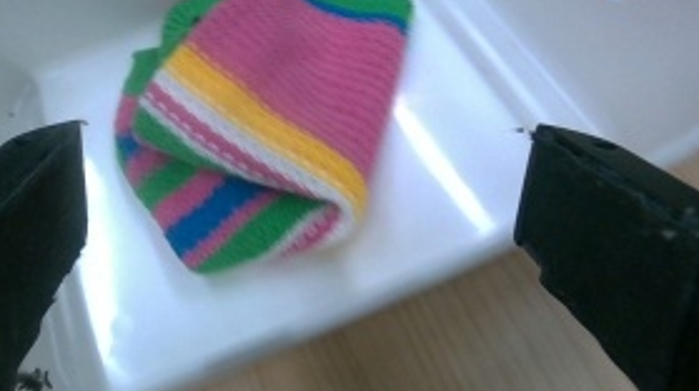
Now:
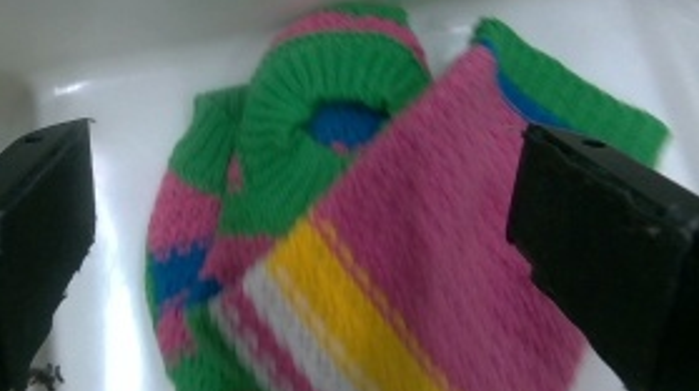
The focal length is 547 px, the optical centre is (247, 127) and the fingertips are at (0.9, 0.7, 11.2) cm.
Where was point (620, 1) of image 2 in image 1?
out of view
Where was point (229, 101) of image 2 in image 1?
[153, 52]
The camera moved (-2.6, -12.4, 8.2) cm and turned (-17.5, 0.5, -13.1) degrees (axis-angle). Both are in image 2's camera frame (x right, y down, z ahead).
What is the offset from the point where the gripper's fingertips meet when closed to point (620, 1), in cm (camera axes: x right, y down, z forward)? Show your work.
In image 1: out of view, so can't triangulate
Estimated depth ≈ 18.7 cm
Right of the camera ≈ 12.9 cm
Down from the camera ≈ -4.4 cm
From the fingertips = (right, down, depth) - fingertips = (12.9, -4.4, 18.7) - (0.9, 0.7, 11.2) = (12.0, -5.1, 7.5) cm
Between the fingers? no
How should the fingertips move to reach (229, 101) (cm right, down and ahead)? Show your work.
In image 1: (153, 52)
Lens distortion: small
With the camera's turn undone = (153, 52) rotated by (17.5, -0.5, 13.1) degrees = (180, -153)
Disparity in y = -153 - 101 = -254 px
Pixels from centre = -153 - 127 = -280 px
Depth = (focal length * move down - pixels from centre * move ahead) / disparity = (547 * (-12.4) - (-280) * 8.2) / (-254) = (-6782.8 - (-2296)) / (-254) = -4486.8 / (-254) = 17.7 cm
Right of the camera = (x - centre x) * depth / focal length = (229 - 247) * 17.7 / 547 = -0.6 cm
Down from the camera = (y - centre y) * depth / focal length = (101 - 127) * 17.7 / 547 = -0.8 cm
From the fingertips = (right, down, depth) - fingertips = (-0.6, -0.8, 17.7) - (0.9, 0.7, 11.2) = (-1.5, -1.5, 6.5) cm
Between the fingers? no
